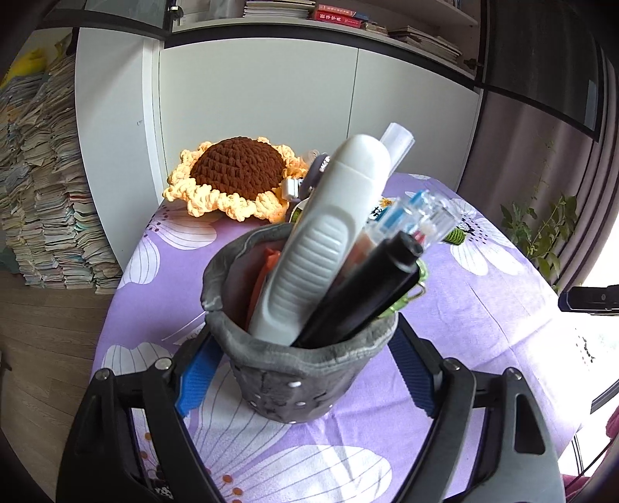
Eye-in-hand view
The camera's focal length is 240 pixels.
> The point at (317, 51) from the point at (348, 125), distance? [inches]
9.3 inches.
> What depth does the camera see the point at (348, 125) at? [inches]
23.6 inches.
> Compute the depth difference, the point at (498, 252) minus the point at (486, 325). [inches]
4.4 inches.
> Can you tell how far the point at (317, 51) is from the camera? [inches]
17.4 inches.
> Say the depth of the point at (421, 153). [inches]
27.7 inches.
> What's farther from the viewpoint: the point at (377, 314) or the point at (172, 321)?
The point at (172, 321).
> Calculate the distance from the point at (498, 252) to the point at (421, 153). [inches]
21.2 inches.
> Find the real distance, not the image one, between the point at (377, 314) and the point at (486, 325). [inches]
8.4 inches.
